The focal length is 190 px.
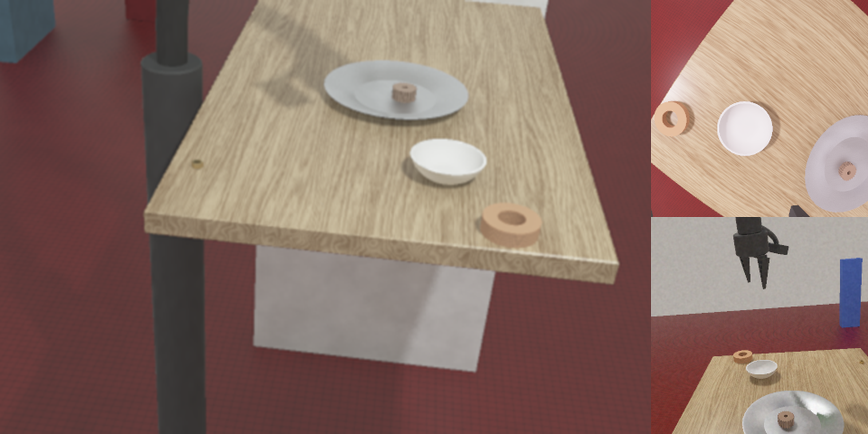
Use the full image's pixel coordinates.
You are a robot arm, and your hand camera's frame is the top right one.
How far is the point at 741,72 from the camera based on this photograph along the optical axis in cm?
33.7

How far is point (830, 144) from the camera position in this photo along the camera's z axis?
1.143ft

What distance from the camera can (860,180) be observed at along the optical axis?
36.5 cm

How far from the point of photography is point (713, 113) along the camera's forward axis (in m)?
0.34

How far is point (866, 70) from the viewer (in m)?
0.35

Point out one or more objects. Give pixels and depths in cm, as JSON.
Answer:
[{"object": "bowl", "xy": [744, 128], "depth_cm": 34.3}, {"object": "plate", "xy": [854, 148], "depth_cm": 35.6}, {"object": "gear", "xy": [847, 170], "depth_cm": 34.3}]

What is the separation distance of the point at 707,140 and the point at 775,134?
12.7 centimetres

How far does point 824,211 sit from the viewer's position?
0.37m

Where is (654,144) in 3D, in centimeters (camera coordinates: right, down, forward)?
(-21.1, 7.2, 34.3)

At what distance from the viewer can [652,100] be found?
1.22 meters

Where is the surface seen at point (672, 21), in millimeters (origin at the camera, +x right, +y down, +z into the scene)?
(-573, -625, 1171)

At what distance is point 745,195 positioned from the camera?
1.187 feet
